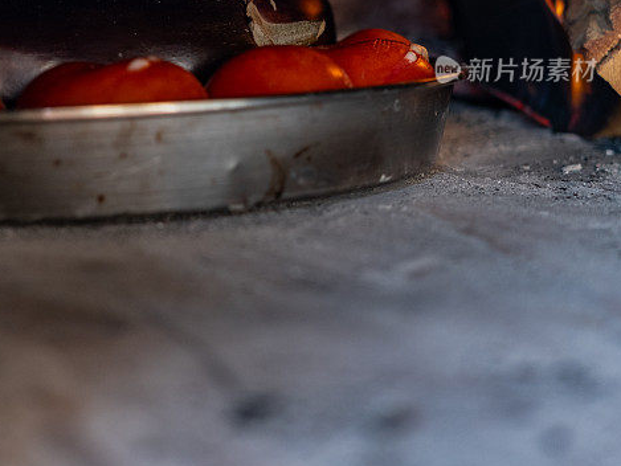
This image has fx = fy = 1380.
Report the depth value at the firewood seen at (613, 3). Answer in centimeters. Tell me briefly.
The firewood seen at (613, 3) sits about 65.7 cm away.
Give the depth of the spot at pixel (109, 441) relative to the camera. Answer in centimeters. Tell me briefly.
Around 38.9 cm.
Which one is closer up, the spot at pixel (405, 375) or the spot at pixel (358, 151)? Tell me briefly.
The spot at pixel (405, 375) is closer to the camera.
